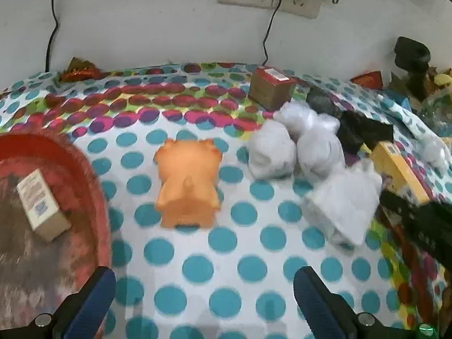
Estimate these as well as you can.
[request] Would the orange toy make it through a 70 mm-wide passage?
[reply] Yes.
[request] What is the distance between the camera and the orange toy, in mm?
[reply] 190 mm.
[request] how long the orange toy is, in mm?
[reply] 70 mm.
